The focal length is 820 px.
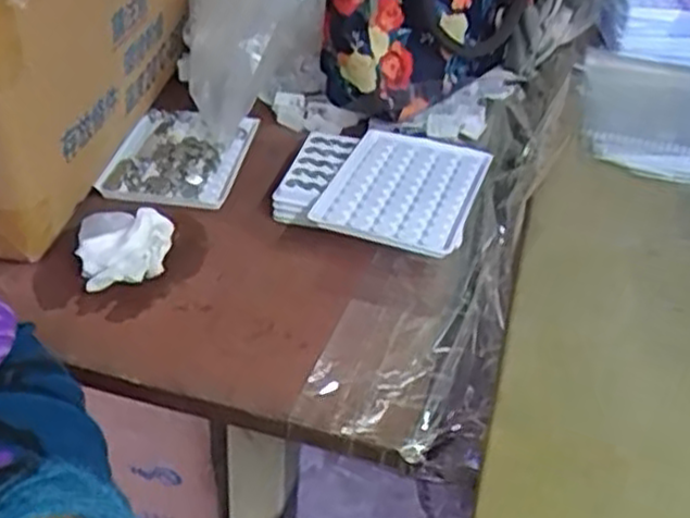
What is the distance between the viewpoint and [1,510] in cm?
27.7

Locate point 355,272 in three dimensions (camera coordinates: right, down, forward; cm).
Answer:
(0.7, 0.9, 52.2)

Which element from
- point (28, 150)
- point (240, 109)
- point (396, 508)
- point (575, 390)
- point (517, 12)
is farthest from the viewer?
point (396, 508)

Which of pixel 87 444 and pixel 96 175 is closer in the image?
pixel 87 444

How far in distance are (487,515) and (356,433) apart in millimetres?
99

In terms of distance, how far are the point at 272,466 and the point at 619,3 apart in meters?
0.484

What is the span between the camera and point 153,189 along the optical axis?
1.877ft

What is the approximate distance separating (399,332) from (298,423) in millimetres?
87

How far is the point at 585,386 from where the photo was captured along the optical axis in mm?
402

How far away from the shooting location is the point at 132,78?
1.997ft

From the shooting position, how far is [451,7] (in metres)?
0.648

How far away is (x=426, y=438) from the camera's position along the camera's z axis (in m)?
0.409

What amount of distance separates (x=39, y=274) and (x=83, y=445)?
0.200m

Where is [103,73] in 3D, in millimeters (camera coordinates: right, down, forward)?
(-165, -127, 565)

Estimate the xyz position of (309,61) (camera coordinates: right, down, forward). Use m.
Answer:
(-0.031, -0.171, 0.711)

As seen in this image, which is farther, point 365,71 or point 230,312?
point 365,71

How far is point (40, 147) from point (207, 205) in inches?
4.59

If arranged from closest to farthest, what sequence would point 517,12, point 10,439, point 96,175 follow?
point 10,439
point 96,175
point 517,12

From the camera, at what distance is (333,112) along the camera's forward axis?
65.7cm

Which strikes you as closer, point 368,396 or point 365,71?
point 368,396

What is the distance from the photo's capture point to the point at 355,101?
645 millimetres

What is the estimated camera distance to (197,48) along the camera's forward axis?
0.634 meters

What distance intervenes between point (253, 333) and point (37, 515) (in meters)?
0.203
